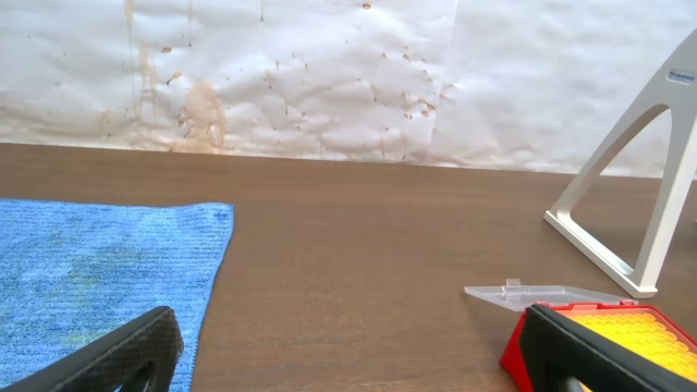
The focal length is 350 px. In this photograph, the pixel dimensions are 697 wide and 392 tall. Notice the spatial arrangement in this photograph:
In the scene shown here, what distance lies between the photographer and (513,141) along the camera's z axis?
26.13 inches

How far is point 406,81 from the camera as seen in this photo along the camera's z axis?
0.587 metres

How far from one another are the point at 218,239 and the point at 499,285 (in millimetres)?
313

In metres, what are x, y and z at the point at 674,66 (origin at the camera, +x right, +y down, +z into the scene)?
(0.346, -0.135, 0.364)

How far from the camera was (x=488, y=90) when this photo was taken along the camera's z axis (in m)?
0.615

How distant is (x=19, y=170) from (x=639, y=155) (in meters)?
1.071

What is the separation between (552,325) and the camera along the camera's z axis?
0.263ft

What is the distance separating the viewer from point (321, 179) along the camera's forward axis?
0.558 meters

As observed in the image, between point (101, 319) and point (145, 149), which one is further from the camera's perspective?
point (145, 149)

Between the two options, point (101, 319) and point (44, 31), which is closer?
point (101, 319)

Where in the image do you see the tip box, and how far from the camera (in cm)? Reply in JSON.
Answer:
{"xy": [638, 326], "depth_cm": 27.2}

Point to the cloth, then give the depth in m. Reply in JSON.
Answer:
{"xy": [98, 271], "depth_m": 0.329}

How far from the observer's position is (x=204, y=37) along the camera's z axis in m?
0.517

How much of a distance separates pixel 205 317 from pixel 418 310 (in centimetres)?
19.4

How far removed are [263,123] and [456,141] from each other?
348mm

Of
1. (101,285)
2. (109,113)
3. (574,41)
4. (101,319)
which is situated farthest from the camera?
(574,41)

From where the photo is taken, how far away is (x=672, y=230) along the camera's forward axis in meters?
0.369

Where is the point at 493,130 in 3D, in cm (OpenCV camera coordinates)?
(28.2, -12.4, 64.9)

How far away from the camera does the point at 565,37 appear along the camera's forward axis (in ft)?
1.954
